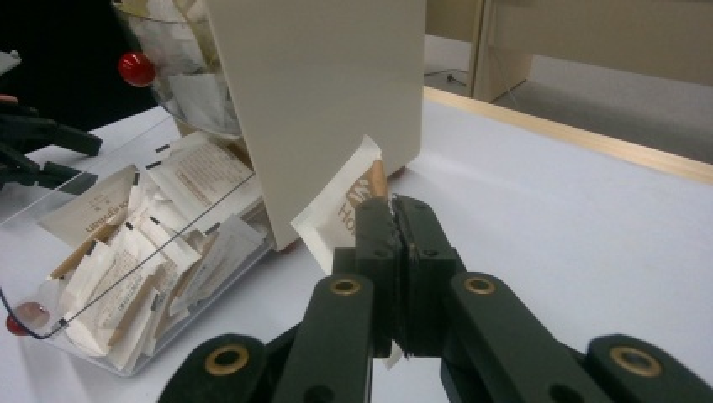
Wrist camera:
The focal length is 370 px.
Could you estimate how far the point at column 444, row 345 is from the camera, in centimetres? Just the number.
7.7
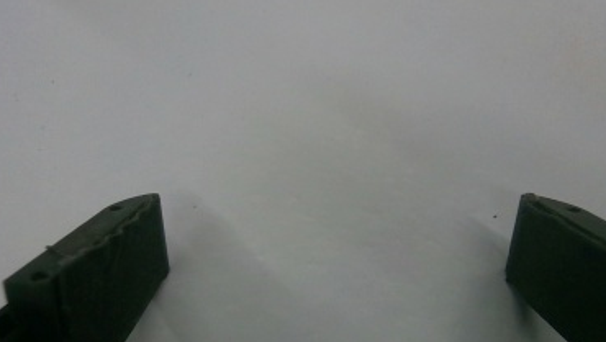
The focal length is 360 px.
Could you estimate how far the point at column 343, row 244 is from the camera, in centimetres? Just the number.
10.0
